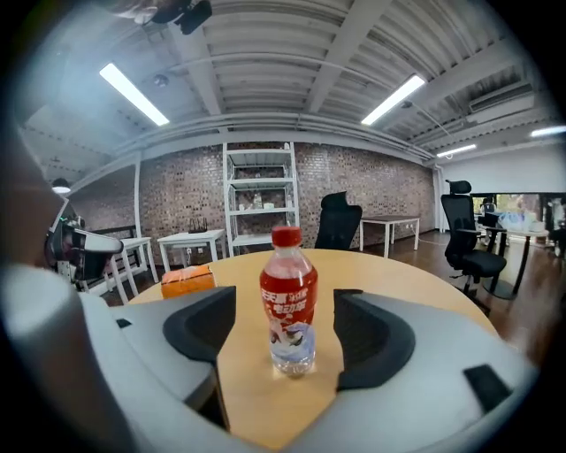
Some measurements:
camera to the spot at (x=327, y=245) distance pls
1.15 m

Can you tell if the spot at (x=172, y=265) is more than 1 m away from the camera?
yes

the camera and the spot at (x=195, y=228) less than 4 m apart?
yes

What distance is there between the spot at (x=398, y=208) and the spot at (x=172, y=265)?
5.12 m

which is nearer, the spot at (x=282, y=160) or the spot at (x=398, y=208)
the spot at (x=282, y=160)

